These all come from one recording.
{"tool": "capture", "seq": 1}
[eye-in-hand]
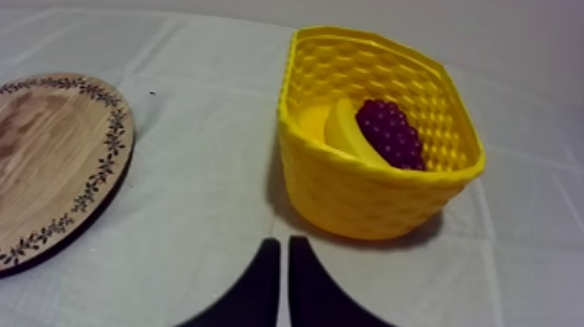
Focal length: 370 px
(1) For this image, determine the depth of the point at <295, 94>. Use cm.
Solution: Approximately 38.6 cm.
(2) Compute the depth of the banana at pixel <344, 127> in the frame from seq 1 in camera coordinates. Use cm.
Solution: Approximately 37.9 cm.
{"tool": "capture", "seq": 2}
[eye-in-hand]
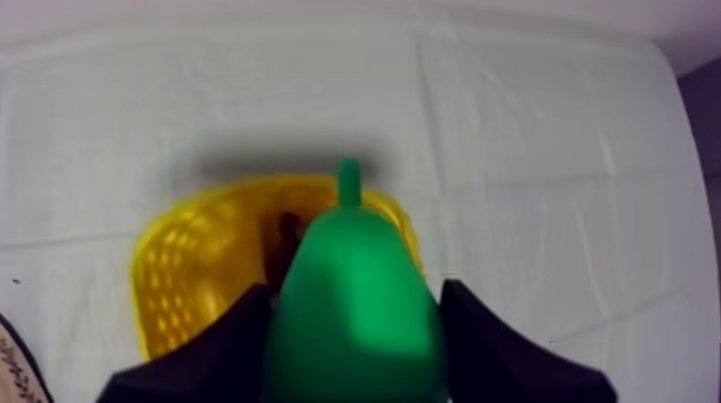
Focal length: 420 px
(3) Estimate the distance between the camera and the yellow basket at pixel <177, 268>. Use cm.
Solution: Approximately 25.5 cm.
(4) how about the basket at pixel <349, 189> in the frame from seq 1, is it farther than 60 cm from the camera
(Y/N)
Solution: N.
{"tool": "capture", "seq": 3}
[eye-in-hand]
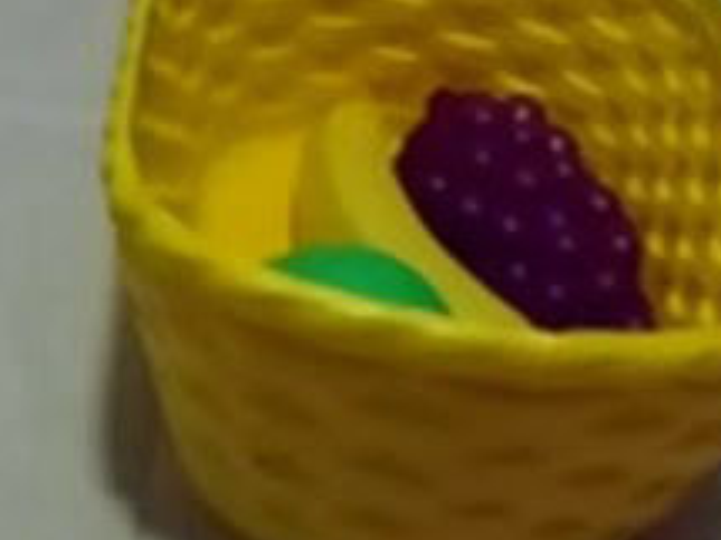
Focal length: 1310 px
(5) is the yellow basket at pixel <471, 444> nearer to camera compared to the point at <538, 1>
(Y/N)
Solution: Y.
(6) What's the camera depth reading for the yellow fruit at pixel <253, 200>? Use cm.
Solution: Approximately 43.0 cm.
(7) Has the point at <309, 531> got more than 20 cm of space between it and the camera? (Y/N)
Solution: Y.
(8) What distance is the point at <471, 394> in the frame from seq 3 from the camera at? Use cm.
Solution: Approximately 26.2 cm.
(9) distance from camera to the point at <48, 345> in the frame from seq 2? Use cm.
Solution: Approximately 27.3 cm.
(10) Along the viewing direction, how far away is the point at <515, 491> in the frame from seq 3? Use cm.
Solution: Approximately 28.8 cm.
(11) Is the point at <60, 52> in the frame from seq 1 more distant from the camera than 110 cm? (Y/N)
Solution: N.
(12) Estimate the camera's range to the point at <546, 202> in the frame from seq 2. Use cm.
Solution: Approximately 41.5 cm.
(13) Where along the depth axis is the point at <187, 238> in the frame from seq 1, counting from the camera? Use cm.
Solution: Approximately 30.4 cm.
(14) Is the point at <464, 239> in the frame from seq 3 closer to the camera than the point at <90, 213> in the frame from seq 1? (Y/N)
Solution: N.
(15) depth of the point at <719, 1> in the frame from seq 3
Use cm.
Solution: Approximately 38.9 cm.
